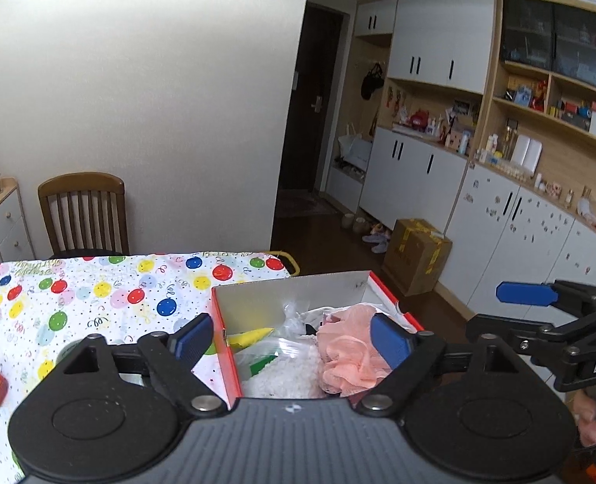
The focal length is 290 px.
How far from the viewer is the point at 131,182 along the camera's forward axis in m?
1.056

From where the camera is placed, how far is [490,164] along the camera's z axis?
1.487 m

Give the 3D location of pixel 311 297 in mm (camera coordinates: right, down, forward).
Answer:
(22, 89, 465)

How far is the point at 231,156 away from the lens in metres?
1.201

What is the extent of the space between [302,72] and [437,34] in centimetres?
140.9

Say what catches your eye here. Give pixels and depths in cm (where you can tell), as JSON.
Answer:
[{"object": "taped cardboard carton", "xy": [416, 256], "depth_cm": 168.6}, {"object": "peach mesh bath pouf", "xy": [345, 357]}, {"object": "red-sided cardboard box", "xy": [222, 338], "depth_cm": 32.8}, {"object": "crumpled clear plastic bag", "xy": [291, 319]}, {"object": "white fluffy cloth", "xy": [283, 377], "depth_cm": 31.1}, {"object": "balloon-print cloth", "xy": [100, 295], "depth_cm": 45.0}]

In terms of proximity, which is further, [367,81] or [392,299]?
[367,81]

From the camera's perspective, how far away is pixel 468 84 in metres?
1.417

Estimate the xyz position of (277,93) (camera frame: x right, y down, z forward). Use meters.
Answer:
(-0.088, -0.641, 1.136)

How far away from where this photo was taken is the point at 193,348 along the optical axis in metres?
0.110

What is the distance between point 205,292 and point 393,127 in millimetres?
2227

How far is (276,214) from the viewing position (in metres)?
2.584

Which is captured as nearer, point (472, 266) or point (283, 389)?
point (283, 389)

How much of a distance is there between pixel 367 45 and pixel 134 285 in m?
3.004

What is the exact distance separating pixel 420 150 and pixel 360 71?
1278mm

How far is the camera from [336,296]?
1.590ft

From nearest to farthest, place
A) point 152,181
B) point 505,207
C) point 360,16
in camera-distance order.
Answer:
point 152,181, point 505,207, point 360,16

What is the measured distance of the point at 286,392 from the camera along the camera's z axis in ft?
0.957
